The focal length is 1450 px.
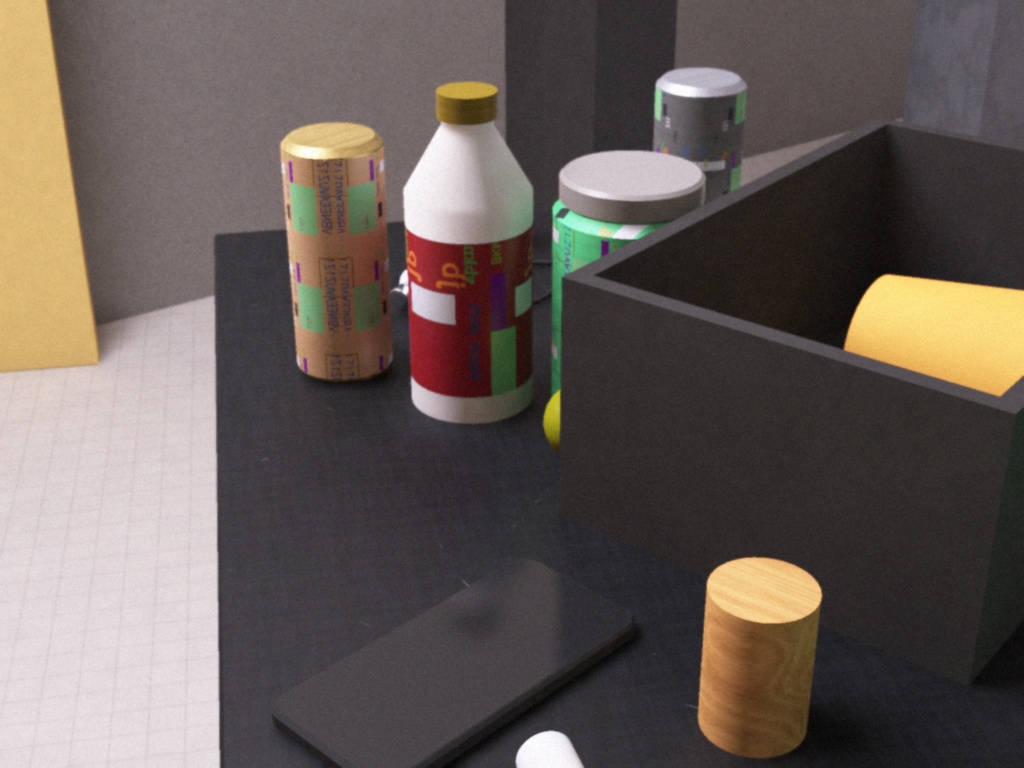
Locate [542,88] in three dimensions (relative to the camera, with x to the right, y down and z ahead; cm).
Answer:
(4.8, -46.7, 229.9)

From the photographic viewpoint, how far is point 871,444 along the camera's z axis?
1.817 ft

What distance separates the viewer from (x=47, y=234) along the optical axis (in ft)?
8.783

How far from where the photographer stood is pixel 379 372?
0.801m

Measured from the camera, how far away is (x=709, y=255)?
2.298ft

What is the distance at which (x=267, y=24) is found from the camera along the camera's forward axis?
2950 mm

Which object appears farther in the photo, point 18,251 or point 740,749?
point 18,251

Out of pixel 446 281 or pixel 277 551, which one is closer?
pixel 277 551

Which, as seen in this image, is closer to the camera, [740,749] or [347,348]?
[740,749]

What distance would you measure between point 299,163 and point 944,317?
327 millimetres

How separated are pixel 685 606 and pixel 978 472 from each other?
142mm

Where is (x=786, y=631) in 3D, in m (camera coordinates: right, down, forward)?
(0.095, 0.086, 0.505)

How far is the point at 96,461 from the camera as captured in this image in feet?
8.137

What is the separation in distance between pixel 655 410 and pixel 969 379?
15.7 cm

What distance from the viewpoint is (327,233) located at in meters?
0.754

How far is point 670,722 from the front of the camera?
54.7cm
